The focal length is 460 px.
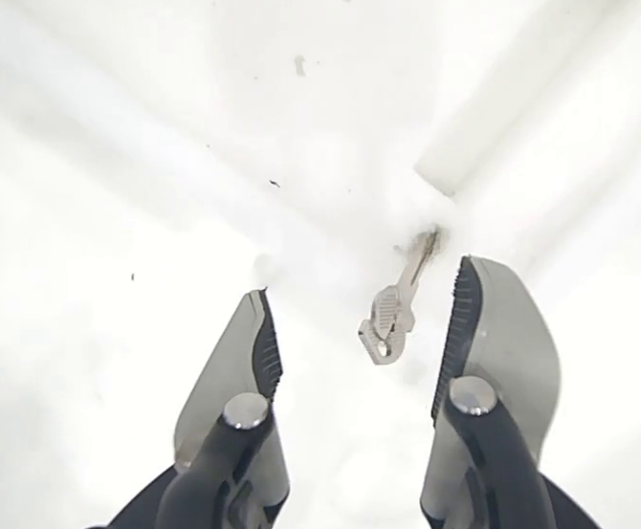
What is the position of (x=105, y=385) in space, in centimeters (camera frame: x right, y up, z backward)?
(-10.6, -6.0, -23.4)

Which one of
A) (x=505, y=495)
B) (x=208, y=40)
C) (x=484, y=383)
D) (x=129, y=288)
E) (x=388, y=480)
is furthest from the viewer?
(x=388, y=480)

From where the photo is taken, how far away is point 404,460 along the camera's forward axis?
23.7 cm

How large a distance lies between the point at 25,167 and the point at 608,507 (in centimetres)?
34.6

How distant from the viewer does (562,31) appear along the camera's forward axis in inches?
5.72

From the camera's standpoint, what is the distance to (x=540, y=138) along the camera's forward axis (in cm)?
15.4

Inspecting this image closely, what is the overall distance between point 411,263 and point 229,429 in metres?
0.101

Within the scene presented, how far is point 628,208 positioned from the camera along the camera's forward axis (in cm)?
16.6

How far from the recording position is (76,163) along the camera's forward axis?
0.661 ft

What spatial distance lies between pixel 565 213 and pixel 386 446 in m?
0.149

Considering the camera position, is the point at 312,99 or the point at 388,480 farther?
the point at 388,480

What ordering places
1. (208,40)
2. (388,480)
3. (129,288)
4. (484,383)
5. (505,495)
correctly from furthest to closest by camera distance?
(388,480), (129,288), (208,40), (484,383), (505,495)

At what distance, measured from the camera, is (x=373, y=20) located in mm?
150

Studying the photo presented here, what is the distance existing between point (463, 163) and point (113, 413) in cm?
20.8

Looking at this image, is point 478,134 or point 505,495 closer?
point 505,495

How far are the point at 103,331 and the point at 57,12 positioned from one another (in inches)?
5.25

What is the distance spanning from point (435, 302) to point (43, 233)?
172mm

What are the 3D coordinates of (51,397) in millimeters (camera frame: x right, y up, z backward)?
(-136, -67, -238)

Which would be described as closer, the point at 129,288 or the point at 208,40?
the point at 208,40

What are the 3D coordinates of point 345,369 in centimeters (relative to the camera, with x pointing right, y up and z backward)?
(1.2, -5.2, -22.2)

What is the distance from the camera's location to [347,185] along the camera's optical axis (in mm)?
164

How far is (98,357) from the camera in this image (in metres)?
0.229

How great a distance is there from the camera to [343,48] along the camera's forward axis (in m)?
0.152
